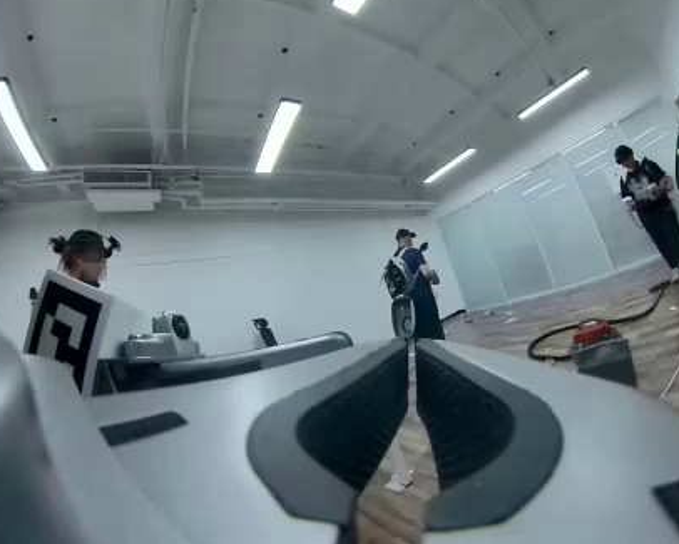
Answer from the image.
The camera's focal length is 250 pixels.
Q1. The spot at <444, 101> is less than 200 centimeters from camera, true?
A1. no

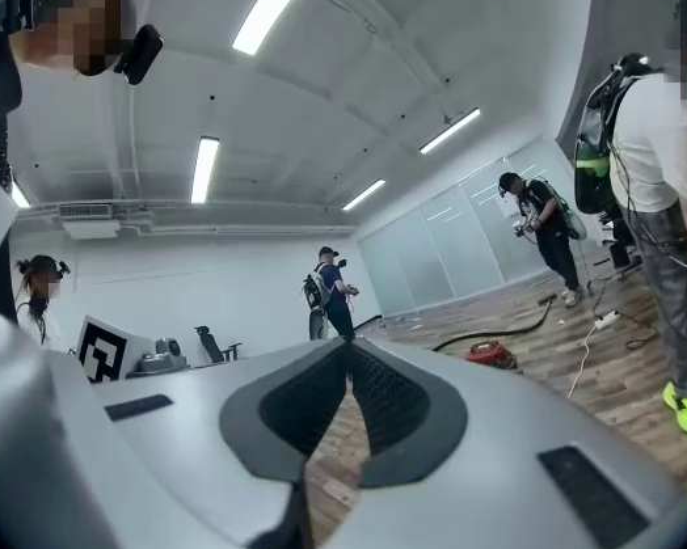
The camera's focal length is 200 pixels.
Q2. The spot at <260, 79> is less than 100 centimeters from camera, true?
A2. no

